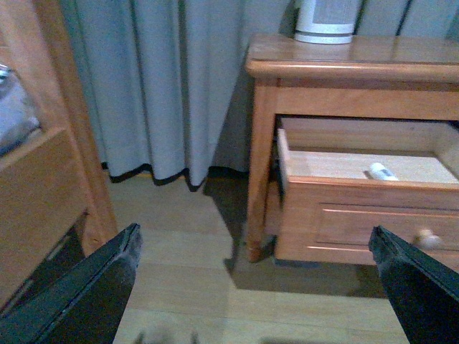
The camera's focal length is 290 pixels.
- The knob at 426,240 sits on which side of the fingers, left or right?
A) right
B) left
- A)
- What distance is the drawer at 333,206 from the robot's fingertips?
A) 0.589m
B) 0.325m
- B)
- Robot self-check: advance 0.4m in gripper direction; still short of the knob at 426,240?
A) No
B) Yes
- A)
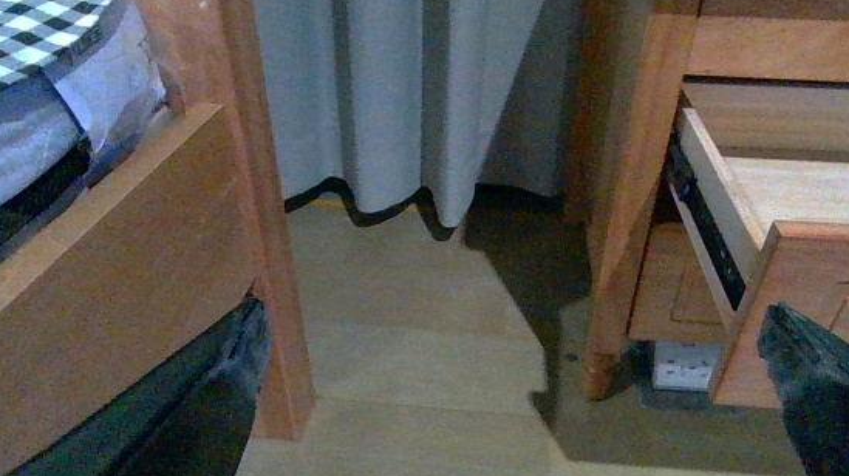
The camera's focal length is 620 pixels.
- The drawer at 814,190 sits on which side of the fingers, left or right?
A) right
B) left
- A)
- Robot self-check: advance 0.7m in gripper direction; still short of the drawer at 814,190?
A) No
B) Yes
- A)
